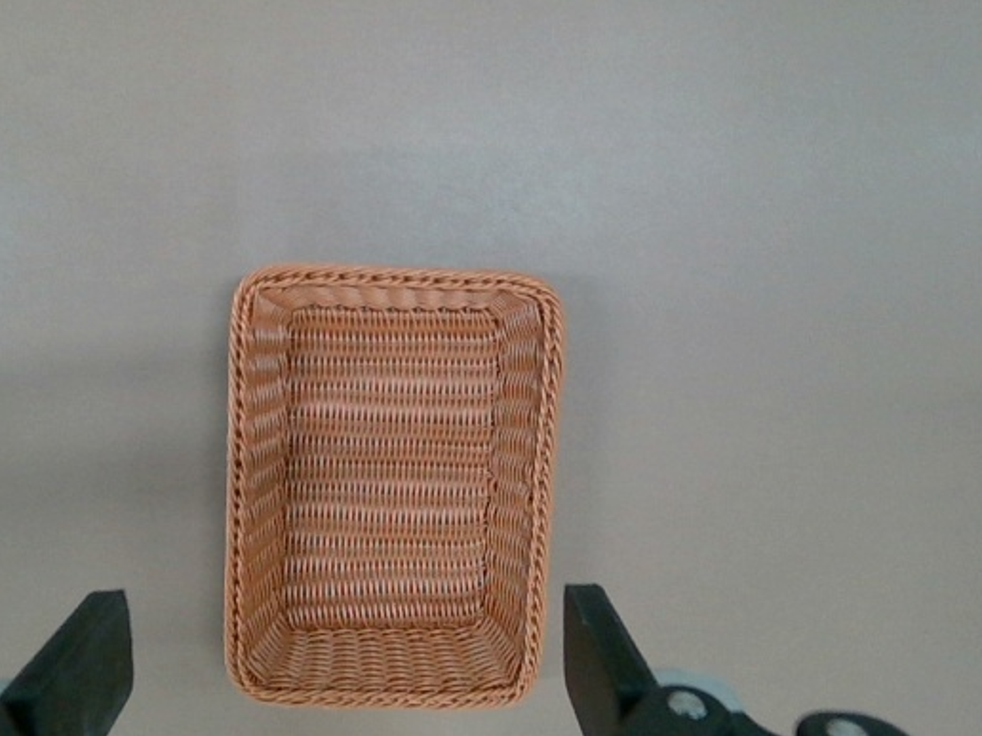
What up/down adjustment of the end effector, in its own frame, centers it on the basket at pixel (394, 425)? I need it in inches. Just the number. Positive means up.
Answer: -2.6
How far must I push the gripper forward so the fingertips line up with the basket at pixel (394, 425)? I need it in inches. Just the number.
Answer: 17.0
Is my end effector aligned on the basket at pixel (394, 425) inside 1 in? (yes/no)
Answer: No
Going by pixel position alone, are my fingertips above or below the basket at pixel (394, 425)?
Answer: Below
